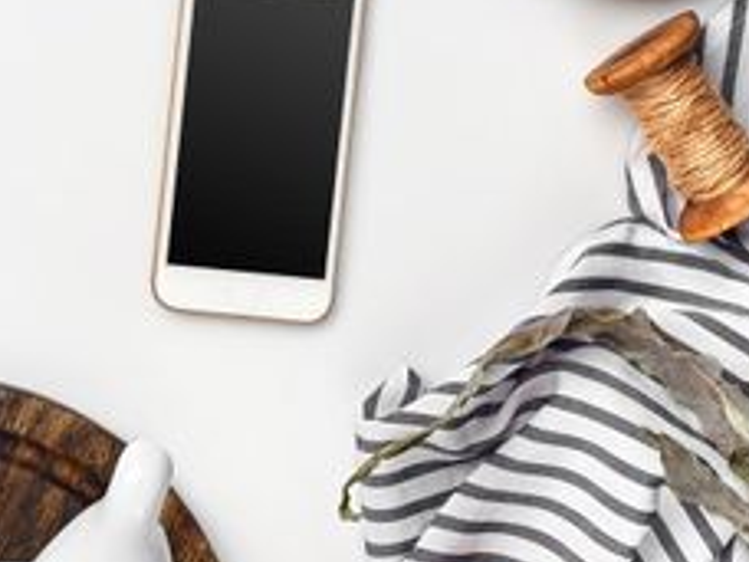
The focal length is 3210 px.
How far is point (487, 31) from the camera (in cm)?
117.5
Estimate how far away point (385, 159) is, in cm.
117.5
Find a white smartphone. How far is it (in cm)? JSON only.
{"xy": [257, 126], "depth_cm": 116.1}
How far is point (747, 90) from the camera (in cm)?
113.8
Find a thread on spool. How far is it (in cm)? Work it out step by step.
Pixel: (691, 129)
Edges: (635, 41), (747, 218)
Apparent span = sqrt((747 - 635)**2 + (218 - 41)**2) = 209 px
Real span ~ 7.3 cm
Depth = focal length * real span / apparent span = 3210 * 7.3 / 209 = 112.1 cm
